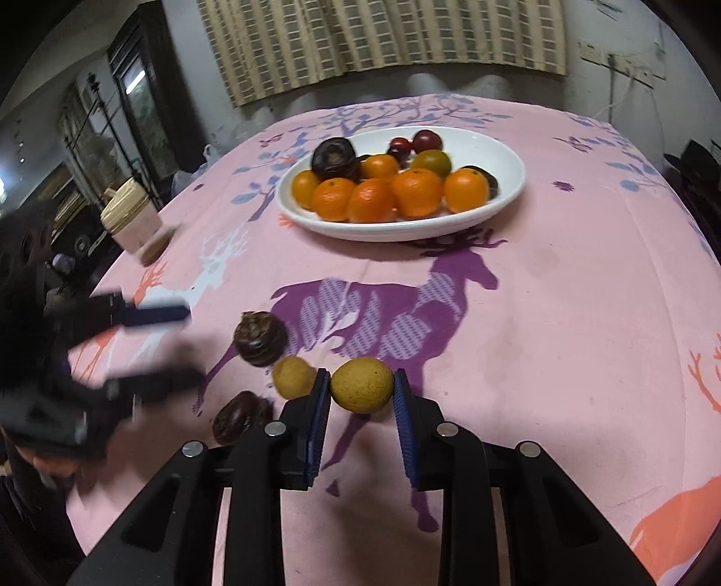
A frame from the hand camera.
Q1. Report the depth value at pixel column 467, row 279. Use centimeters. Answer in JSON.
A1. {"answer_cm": 17.8}

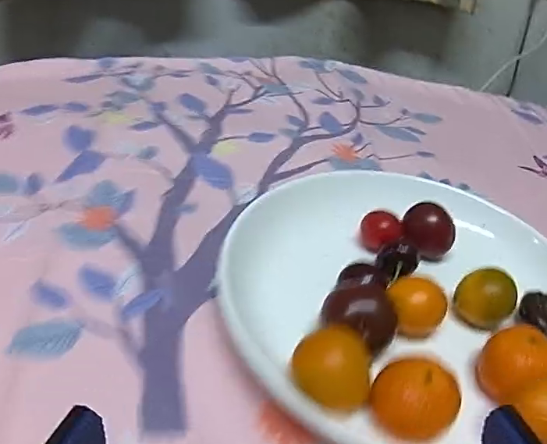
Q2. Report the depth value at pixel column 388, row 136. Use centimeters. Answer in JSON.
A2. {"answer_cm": 49.5}

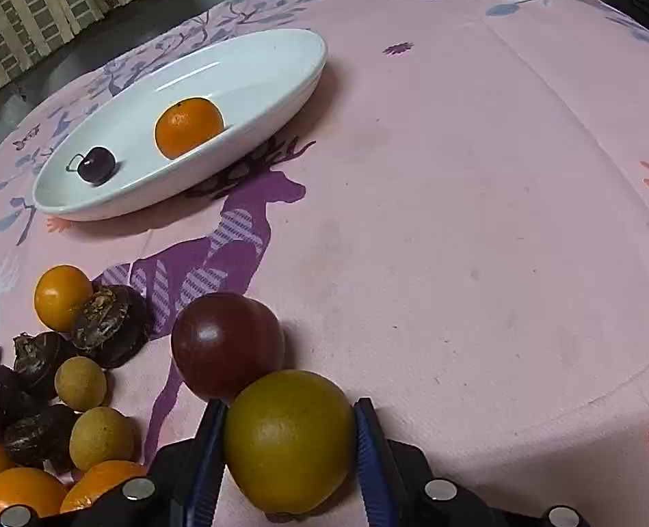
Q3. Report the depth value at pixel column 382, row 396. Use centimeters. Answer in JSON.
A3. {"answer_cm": 13.0}

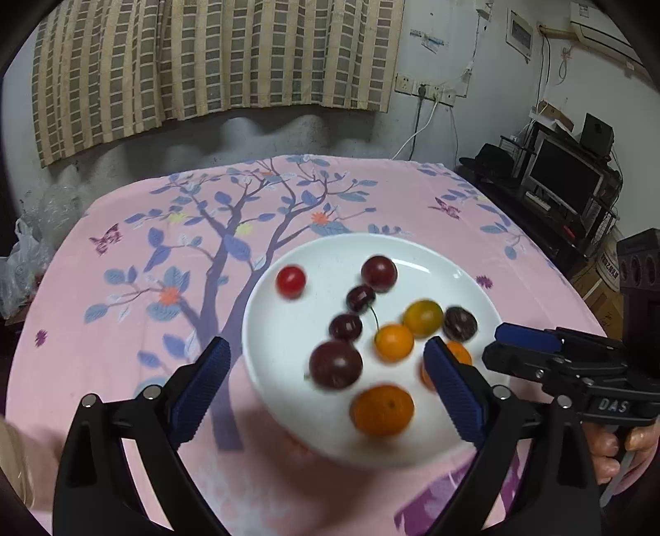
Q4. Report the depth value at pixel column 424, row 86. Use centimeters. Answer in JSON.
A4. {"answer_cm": 83.3}

